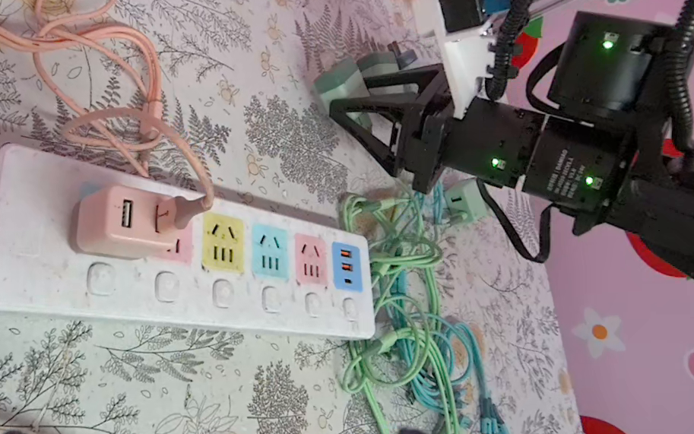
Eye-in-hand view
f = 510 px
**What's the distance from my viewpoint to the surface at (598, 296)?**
Approx. 857 mm.

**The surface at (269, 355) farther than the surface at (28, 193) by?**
Approx. 154 mm.

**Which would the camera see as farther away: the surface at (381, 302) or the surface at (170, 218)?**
The surface at (381, 302).

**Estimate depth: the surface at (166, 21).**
Approx. 359 mm.

